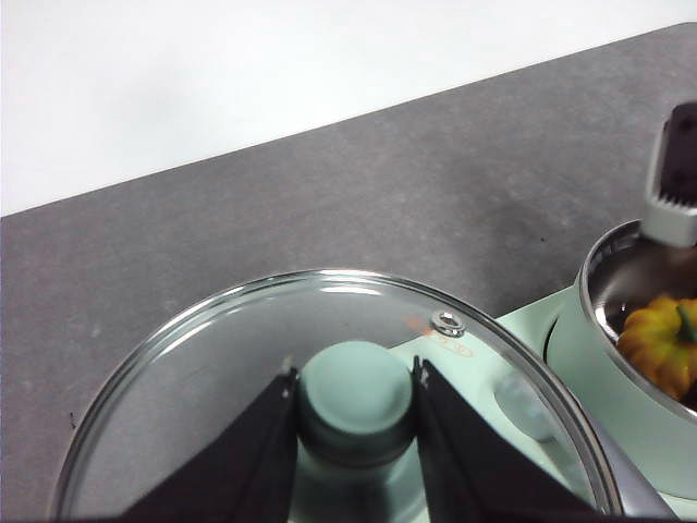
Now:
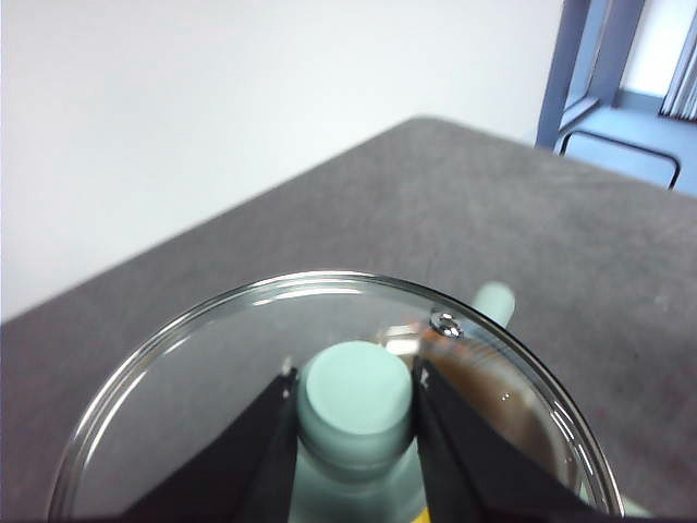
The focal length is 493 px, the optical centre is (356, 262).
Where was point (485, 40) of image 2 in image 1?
out of view
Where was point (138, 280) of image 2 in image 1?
[386, 132]
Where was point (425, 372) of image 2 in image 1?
on the gripper
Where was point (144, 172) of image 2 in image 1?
[415, 27]
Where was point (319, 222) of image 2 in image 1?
[565, 113]
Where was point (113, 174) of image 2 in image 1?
[391, 23]
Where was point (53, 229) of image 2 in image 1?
[332, 66]
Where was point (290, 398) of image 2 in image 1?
on the gripper
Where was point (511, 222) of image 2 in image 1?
out of view
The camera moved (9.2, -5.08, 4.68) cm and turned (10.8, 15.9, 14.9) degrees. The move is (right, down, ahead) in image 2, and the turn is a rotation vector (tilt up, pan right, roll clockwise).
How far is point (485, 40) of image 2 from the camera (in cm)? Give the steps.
In image 1: out of view, so can't triangulate
Depth ≈ 105.5 cm
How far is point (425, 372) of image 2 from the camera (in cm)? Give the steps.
In image 1: it moves with the camera, so can't triangulate
Depth ≈ 11.0 cm
